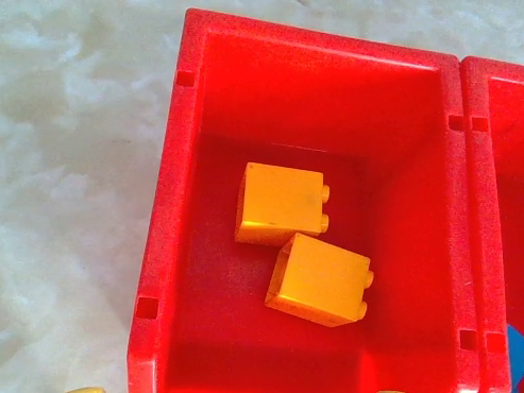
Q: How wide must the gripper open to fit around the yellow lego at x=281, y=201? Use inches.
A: around 1.6 in
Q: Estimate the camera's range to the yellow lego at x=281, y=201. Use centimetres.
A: around 20.0 cm
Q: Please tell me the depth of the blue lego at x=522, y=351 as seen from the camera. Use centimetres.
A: around 19.4 cm
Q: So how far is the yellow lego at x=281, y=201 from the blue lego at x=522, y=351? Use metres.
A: around 0.133 m
